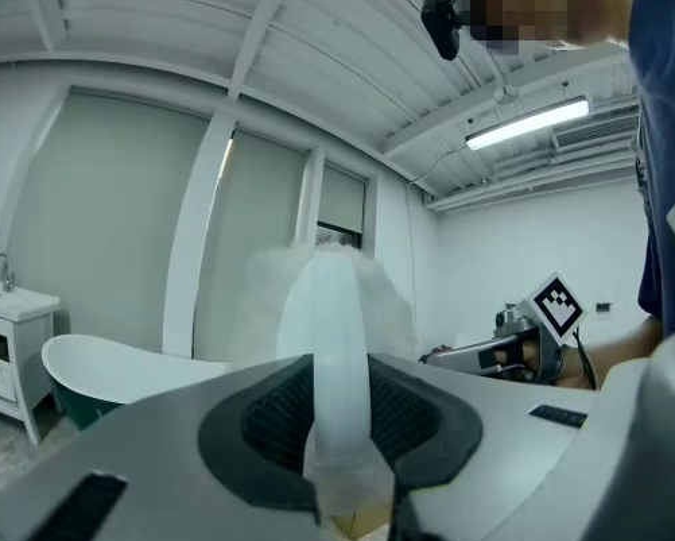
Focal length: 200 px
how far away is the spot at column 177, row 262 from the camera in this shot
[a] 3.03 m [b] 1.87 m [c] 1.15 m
[c]
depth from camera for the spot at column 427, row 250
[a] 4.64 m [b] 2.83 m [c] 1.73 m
[b]
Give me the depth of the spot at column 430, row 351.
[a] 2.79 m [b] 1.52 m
[a]
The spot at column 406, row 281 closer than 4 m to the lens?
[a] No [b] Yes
[b]
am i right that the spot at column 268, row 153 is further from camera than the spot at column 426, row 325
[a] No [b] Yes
[a]
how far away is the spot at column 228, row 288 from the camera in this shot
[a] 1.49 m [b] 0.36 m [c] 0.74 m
[a]
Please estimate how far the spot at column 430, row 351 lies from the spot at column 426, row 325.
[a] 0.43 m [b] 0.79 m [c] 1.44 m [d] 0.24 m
[a]
